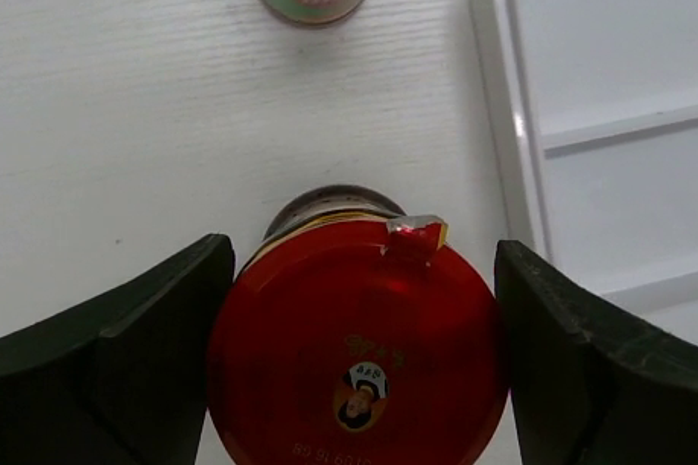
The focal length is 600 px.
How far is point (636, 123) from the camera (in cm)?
27.9
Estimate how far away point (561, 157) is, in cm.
27.7
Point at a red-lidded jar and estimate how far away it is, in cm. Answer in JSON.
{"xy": [359, 380], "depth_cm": 11.8}
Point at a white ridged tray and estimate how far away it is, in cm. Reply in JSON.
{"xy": [680, 58], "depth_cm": 28.1}
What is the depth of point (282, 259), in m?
0.118
